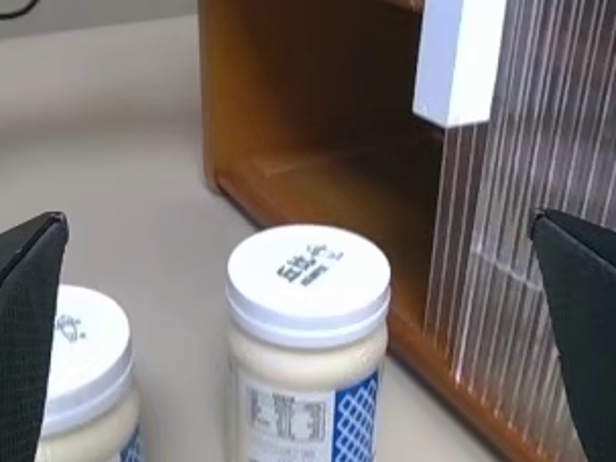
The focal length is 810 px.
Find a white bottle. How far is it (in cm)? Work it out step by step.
Location: (308, 285)
Endpoints: (231, 370), (382, 372)
Size in the image = √((382 - 231)² + (372 - 370)²) = 151 px
Physical size ≈ 4.6 cm
Distance = focal length · physical size / size in the image = 810 · 4.6 / 151 = 24.7 cm
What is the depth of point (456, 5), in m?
0.23
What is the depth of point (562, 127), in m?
0.23
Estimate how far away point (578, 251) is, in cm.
9.6
